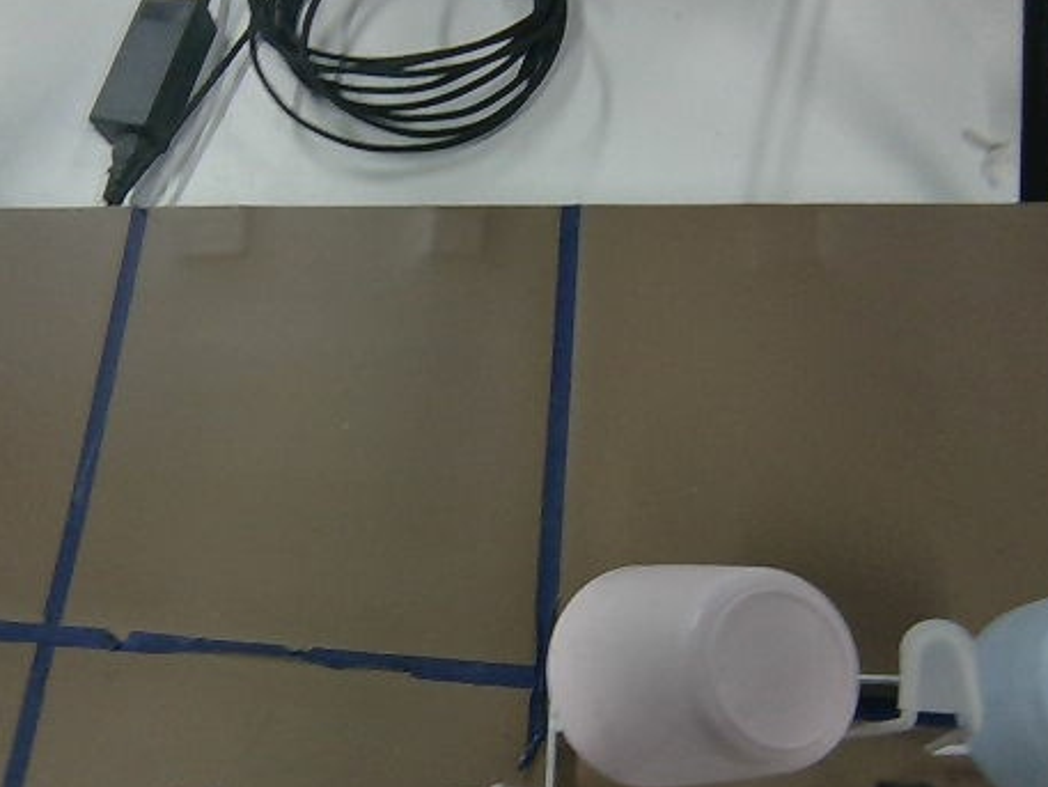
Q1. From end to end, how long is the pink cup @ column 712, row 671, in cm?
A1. 9.9cm

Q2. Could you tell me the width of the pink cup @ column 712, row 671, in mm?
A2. 67mm

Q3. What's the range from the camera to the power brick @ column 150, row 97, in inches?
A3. 26.6in

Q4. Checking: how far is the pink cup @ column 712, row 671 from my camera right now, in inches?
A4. 11.7in

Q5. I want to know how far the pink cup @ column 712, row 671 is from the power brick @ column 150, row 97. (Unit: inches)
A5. 21.3in

